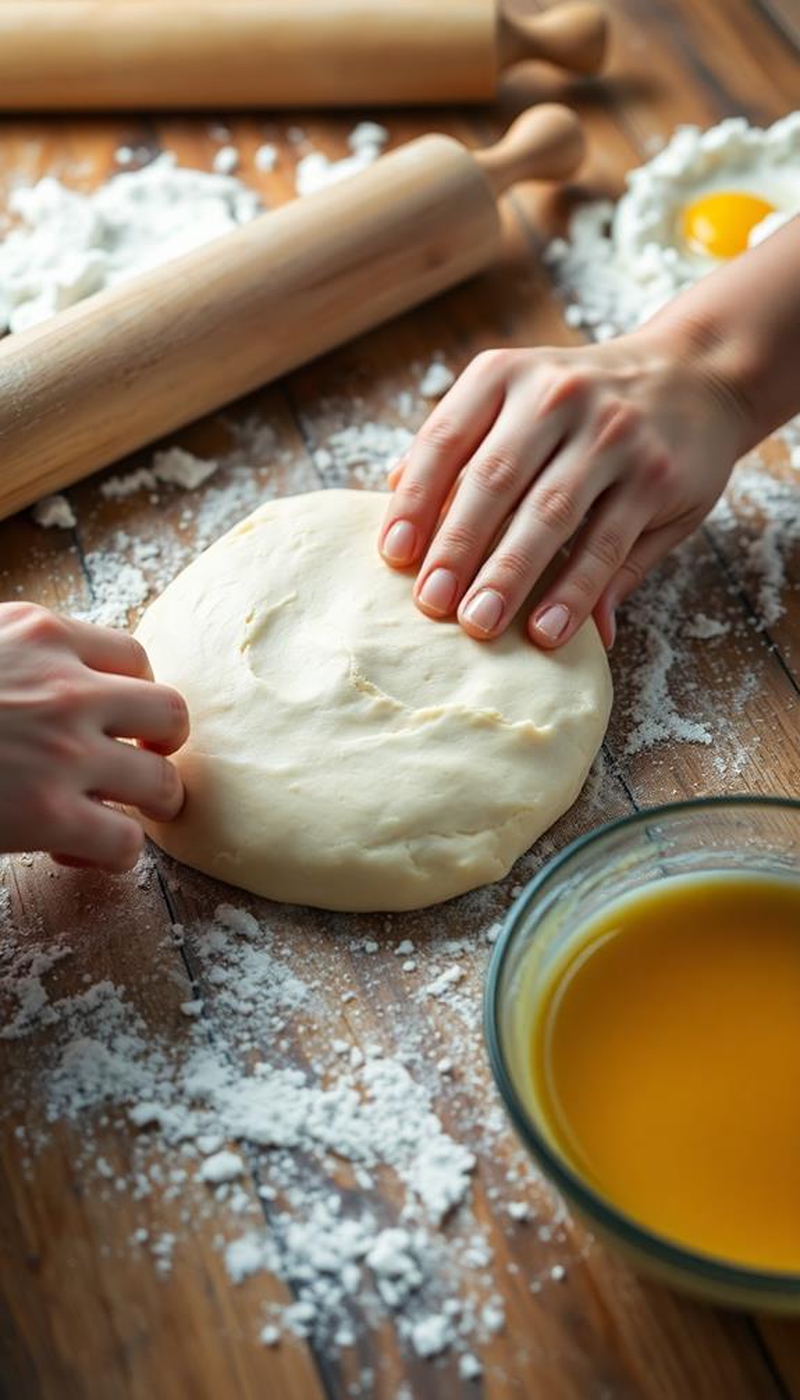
Could you figure out which of the egg located at <724, 221> and the dough located at <359, 718> is farther away? The egg
What's the minimum gripper opening that fits around the dough located at <359, 718> (inches)? Approx. 7.3 inches
The length of the egg located at <724, 221> is what (inches)? Approx. 1.9 inches
